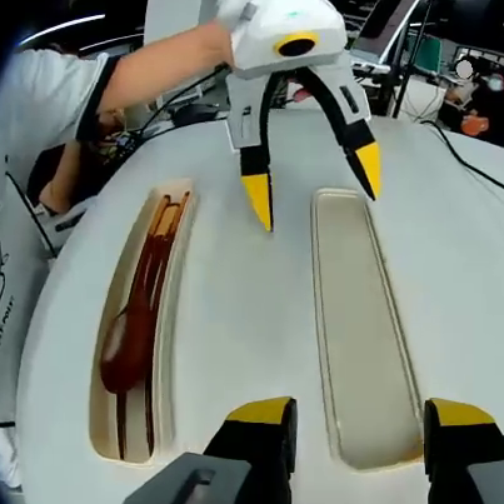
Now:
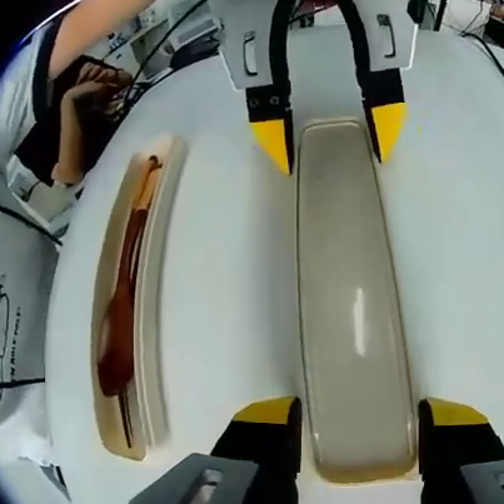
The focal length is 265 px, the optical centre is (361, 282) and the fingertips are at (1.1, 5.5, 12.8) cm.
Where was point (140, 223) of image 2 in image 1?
[159, 247]
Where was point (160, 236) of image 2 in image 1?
[179, 261]
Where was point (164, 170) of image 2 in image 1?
[186, 207]
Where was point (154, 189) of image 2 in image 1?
[176, 221]
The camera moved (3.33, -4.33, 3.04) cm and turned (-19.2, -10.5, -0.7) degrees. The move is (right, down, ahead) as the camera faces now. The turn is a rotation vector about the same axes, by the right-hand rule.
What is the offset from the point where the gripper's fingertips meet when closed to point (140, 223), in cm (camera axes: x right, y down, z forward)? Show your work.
In image 1: (159, 247)
Lens distortion: too large to triangulate
Estimated depth ~ 13.7 cm
Right of the camera ~ -15.9 cm
Down from the camera ~ -4.2 cm
From the fingertips = (right, down, depth) - fingertips = (-15.9, -4.2, 13.7) - (1.1, 5.5, 12.8) = (-17.0, -9.7, 0.9) cm
Is that point where the fingertips would close? no
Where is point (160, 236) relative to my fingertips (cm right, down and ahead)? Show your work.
In image 1: (179, 261)
Lens distortion: too large to triangulate
Estimated depth ~ 14.2 cm
Right of the camera ~ -13.9 cm
Down from the camera ~ -3.1 cm
From the fingertips = (right, down, depth) - fingertips = (-13.9, -3.1, 14.2) - (1.1, 5.5, 12.8) = (-15.0, -8.6, 1.4) cm
Is that point where the fingertips would close? no
